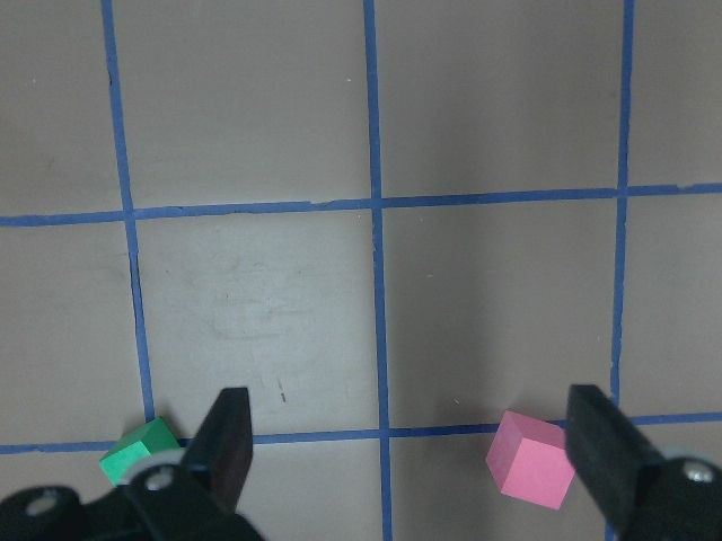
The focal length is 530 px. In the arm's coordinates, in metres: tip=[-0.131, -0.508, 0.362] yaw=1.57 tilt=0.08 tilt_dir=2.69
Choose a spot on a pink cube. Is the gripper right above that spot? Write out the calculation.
Pink cube: pixel (530, 467)
Going straight down, the gripper lands at: (377, 259)
Error right in the picture ≈ 0.138 m
Error up in the picture ≈ -0.188 m
Picture right, in the arm's axes = (cos(yaw), sin(yaw)) = (cos(1.57), sin(1.57)) = (0.001, 1.000)
Picture up, in the arm's axes = (-sin(yaw), cos(yaw)) = (-1.000, 0.001)
Move = error right * picture right + error up * picture up = 0.138 * (0.001, 1.000) + (-0.188) * (-1.000, 0.001) = (0.188, 0.138) m
Target = tip + move = (-0.131, -0.508) + (0.188, 0.138) = (0.057, -0.370) m
Length of the move = sqrt(0.188^2 + 0.138^2) = 0.233 m
Lined up (within 0.02 m)? 0.233 >= 0.02, so no
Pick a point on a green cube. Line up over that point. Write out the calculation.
Green cube: pixel (153, 436)
Going straight down, the gripper lands at: (377, 259)
Error right in the picture ≈ -0.219 m
Error up in the picture ≈ -0.166 m
Picture right, in the arm's axes = (cos(yaw), sin(yaw)) = (cos(1.57), sin(1.57)) = (0.001, 1.000)
Picture up, in the arm's axes = (-sin(yaw), cos(yaw)) = (-1.000, 0.001)
Move = error right * picture right + error up * picture up = -0.219 * (0.001, 1.000) + (-0.166) * (-1.000, 0.001) = (0.166, -0.219) m
Target = tip + move = (-0.131, -0.508) + (0.166, -0.219) = (0.035, -0.727) m
Length of the move = sqrt(0.166^2 + (-0.219)^2) = 0.275 m
Lined up to begin with (within 0.02 m)? 0.275 >= 0.02, so no
